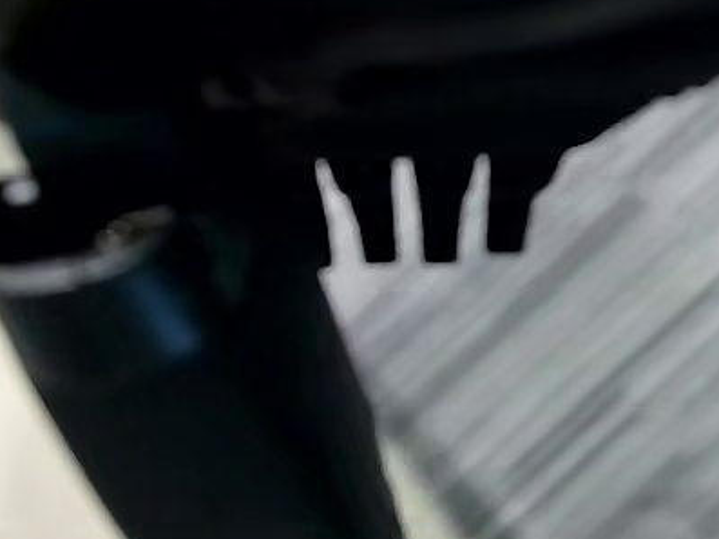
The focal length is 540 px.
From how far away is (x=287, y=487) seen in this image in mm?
67

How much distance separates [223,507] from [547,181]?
0.117m

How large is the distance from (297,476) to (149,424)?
18 mm

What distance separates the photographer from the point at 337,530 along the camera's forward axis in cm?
7.2

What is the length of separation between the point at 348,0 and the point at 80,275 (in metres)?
0.035

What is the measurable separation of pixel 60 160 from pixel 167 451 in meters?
0.033

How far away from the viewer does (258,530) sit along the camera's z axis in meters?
0.069

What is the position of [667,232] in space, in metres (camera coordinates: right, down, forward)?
(0.388, -0.047, 0.647)

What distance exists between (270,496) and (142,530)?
0.016 metres

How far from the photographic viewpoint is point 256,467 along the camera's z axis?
0.065 m

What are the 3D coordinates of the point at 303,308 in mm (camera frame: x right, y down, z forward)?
(-7, 5, 69)

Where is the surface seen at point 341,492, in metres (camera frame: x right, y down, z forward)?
(-0.002, 0.029, 0.072)

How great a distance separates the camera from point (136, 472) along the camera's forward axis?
64mm

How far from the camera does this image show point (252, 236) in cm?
6.5

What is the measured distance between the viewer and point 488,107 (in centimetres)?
6.2

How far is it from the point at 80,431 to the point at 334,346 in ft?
0.097

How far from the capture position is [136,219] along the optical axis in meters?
0.065

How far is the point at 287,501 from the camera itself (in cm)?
6.8
